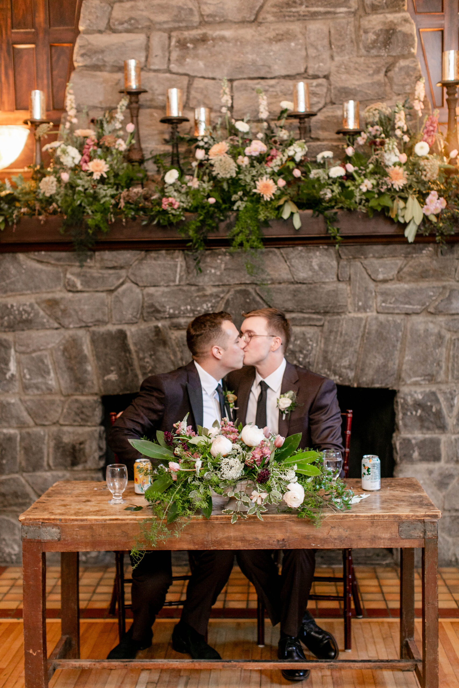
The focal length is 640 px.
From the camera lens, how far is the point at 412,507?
88.3 inches

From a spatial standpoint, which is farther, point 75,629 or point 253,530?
point 75,629

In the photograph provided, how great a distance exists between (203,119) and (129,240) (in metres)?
0.76

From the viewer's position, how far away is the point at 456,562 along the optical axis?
3547mm

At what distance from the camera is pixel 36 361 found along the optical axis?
3578 millimetres

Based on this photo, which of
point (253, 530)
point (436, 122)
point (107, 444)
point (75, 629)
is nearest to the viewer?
point (253, 530)

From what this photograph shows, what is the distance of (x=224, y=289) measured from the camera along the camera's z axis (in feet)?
11.4

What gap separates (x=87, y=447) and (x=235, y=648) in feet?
4.60

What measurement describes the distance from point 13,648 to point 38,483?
104cm

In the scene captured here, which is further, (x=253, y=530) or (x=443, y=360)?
(x=443, y=360)

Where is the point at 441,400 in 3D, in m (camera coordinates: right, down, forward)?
(1.16, 0.31, 3.49)

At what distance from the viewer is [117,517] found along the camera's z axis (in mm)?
2197

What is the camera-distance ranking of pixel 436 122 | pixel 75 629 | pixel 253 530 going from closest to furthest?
pixel 253 530, pixel 75 629, pixel 436 122

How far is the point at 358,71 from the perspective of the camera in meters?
3.52

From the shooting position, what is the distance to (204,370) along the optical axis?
3.00 metres

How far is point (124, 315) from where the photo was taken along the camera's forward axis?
352 cm

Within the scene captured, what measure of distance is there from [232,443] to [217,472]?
0.38 ft

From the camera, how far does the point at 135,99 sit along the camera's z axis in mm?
3445

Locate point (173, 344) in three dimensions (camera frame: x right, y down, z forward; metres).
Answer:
(-0.31, 0.00, 3.53)

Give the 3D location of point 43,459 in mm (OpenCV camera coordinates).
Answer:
(-1057, 657, 3633)

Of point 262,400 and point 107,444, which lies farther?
point 107,444

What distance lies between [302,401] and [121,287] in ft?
4.06

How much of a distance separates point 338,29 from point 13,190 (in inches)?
78.1
